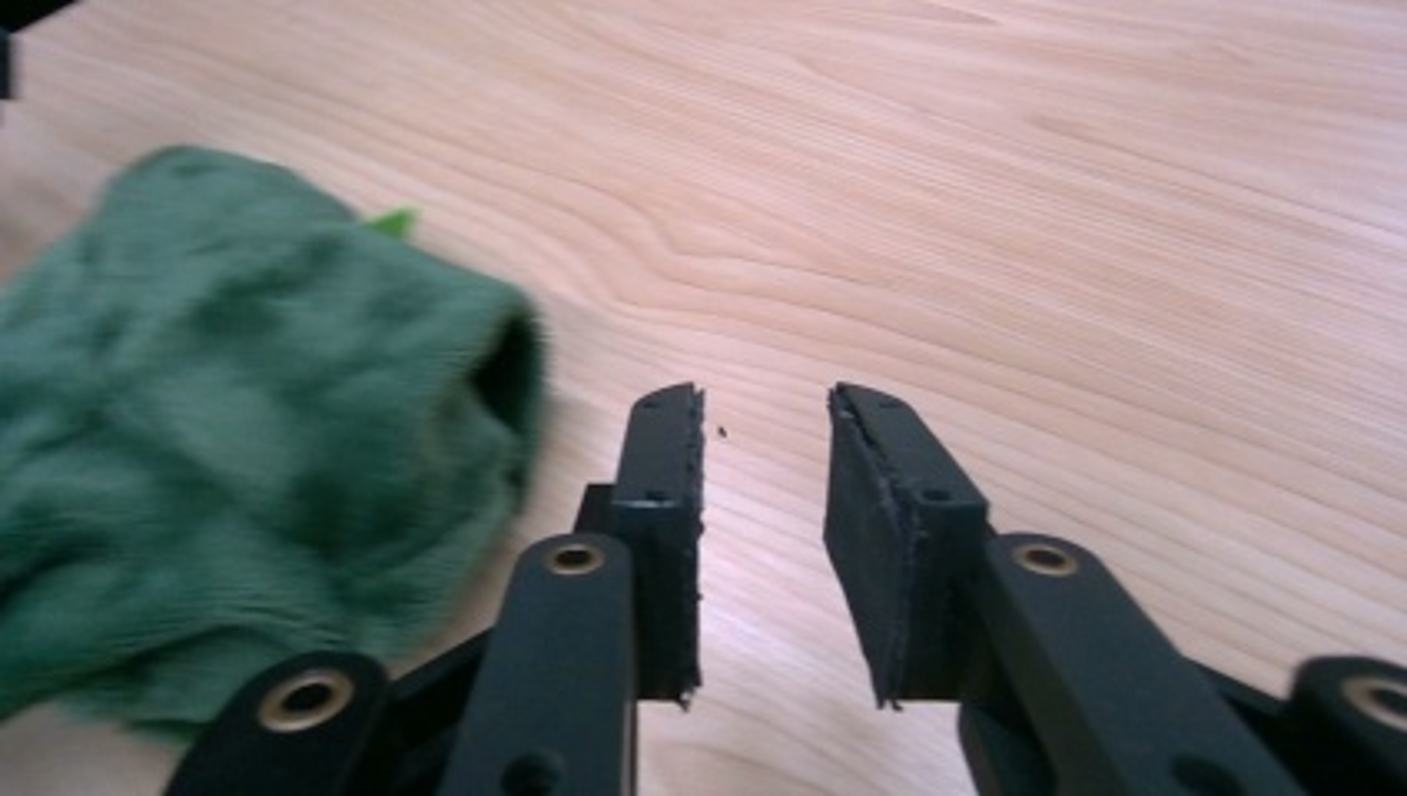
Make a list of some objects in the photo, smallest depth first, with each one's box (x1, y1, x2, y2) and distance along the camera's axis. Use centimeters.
green cloth: [0, 149, 544, 736], 15.3 cm
bright green object: [365, 209, 418, 242], 25.0 cm

